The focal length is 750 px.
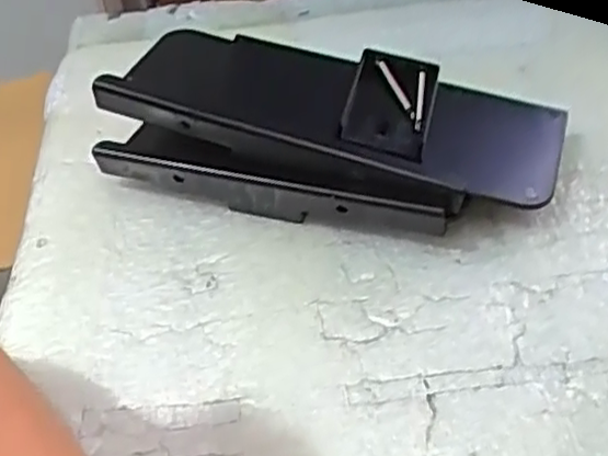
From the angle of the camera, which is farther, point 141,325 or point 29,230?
point 29,230

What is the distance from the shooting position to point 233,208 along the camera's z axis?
355mm

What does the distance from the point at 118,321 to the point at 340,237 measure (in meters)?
0.103

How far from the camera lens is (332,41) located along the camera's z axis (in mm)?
463

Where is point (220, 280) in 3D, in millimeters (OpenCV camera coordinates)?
(-37, 23, 328)

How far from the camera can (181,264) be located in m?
0.334

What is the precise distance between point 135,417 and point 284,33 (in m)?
0.261

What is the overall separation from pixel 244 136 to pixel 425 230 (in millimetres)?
87

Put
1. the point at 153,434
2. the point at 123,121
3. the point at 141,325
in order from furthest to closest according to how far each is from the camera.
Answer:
1. the point at 123,121
2. the point at 141,325
3. the point at 153,434

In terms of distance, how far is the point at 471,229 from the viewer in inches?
13.04

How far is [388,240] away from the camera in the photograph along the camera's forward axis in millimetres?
331

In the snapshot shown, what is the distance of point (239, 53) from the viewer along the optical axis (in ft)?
1.241

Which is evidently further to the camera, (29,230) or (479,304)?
(29,230)

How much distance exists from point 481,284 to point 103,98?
0.184 metres

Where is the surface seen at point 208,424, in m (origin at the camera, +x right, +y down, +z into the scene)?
(-0.036, 0.074, 0.281)

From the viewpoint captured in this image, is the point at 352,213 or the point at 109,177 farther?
the point at 109,177

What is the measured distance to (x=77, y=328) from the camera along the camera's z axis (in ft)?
1.022

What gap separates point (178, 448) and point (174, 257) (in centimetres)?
9.3

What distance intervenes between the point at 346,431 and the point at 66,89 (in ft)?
0.878

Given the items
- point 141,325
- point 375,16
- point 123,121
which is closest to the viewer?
point 141,325

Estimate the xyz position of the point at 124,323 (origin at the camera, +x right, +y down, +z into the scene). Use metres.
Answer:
(-0.075, 0.040, 0.310)

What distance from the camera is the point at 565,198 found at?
1.120ft

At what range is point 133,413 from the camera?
0.285 metres
